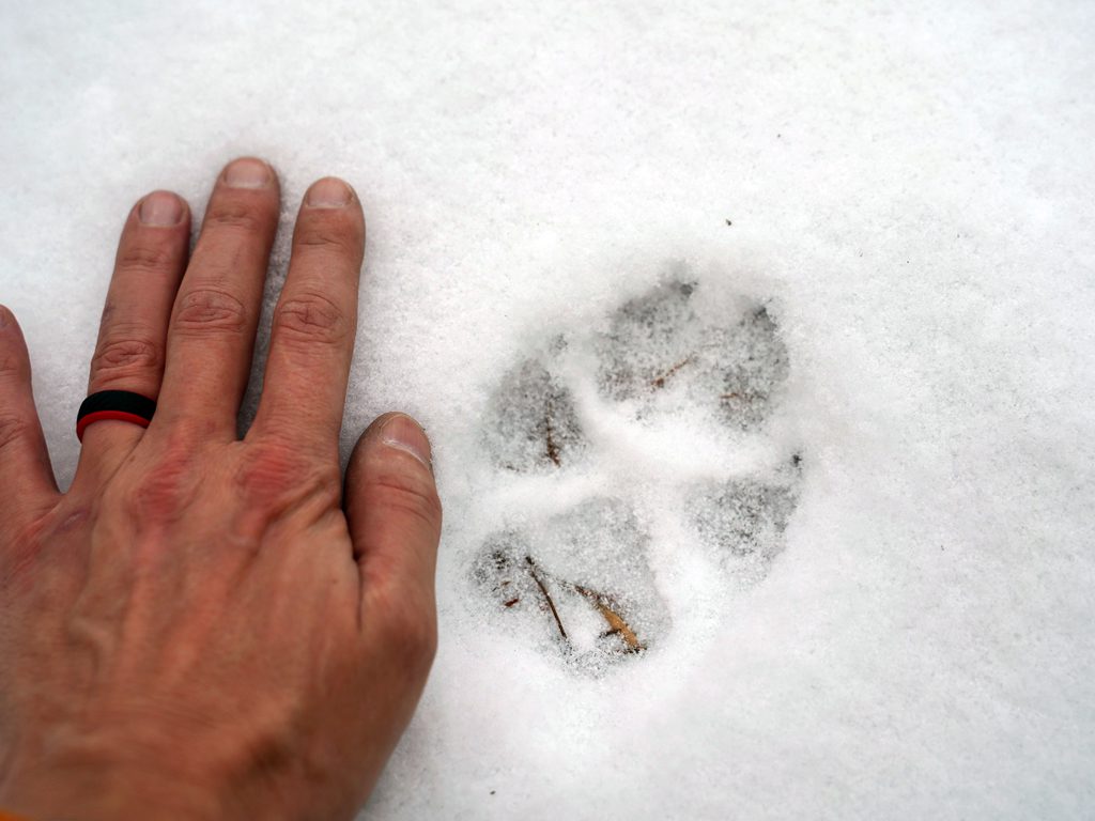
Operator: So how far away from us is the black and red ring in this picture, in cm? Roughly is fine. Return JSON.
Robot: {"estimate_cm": 29}
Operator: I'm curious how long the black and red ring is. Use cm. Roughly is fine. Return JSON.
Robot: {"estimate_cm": 2}
